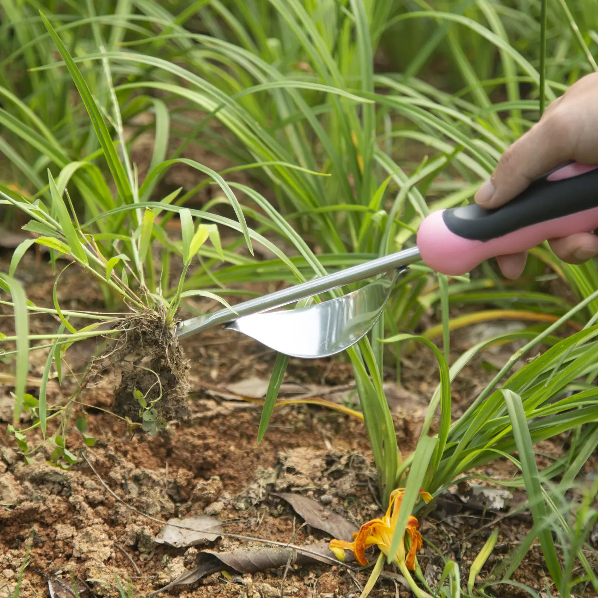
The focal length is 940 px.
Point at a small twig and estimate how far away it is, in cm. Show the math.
Position in the image: (224, 534)
Opposite edges: (83, 458), (356, 570)
Span in pixels = √((356 − 83)² + (570 − 458)²) = 295 px
Real span ≈ 18.8 cm
Depth = focal length × real span / span in pixels = 940 × 18.8 / 295 = 59.9 cm
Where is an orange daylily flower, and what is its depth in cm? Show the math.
Position in the image: (383, 533)
Opposite edges: (336, 557), (431, 499)
Span in pixels = √((431 − 336)² + (557 − 499)²) = 111 px
Real span ≈ 6.9 cm
Depth = focal length × real span / span in pixels = 940 × 6.9 / 111 = 58.4 cm
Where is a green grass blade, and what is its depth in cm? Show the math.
Position in the image: (532, 481)
Opposite edges: (510, 391), (558, 587)
Span in pixels = √((558 − 510)² + (587 − 391)²) = 202 px
Real span ≈ 11.5 cm
Depth = focal length × real span / span in pixels = 940 × 11.5 / 202 = 53.5 cm
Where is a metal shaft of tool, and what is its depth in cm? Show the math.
Position in the image: (300, 291)
Opposite edges: (176, 331), (418, 252)
Span in pixels = √((418 − 176)² + (331 − 252)²) = 255 px
Real span ≈ 16.1 cm
Depth = focal length × real span / span in pixels = 940 × 16.1 / 255 = 59.3 cm
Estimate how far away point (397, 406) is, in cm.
73.2
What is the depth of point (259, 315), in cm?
61.0
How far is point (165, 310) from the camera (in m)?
0.611
